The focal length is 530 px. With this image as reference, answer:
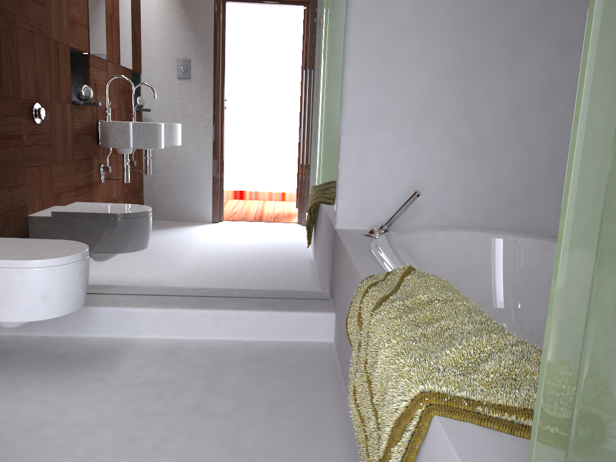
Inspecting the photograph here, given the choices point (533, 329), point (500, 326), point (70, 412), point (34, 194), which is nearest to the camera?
point (500, 326)

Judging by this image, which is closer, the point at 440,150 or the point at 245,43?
the point at 245,43

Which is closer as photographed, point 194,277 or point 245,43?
point 245,43

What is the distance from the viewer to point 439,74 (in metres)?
2.24

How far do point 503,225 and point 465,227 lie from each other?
17 centimetres

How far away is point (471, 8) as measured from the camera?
2.20 m

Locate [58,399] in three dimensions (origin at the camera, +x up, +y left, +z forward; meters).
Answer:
(-0.53, 0.79, 1.70)

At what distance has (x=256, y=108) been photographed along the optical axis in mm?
2208

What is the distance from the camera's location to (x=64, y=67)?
214 centimetres

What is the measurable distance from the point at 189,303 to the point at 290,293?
442 mm

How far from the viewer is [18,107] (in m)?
2.16

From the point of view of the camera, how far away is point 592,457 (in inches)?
20.5

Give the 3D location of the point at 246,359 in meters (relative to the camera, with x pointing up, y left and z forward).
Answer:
(-0.49, 0.23, 2.04)

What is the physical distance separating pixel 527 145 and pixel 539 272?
22.6 inches

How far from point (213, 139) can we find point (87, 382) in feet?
3.44

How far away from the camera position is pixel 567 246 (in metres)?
0.53

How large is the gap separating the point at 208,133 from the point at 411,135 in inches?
33.9

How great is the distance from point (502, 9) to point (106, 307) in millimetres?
2035

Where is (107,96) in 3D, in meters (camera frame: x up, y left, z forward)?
(0.55, 0.82, 2.17)

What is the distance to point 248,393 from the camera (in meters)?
1.78

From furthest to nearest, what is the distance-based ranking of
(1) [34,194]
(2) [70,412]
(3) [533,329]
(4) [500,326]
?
1. (1) [34,194]
2. (3) [533,329]
3. (2) [70,412]
4. (4) [500,326]

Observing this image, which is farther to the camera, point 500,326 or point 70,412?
point 70,412

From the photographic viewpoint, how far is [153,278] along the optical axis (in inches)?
91.5
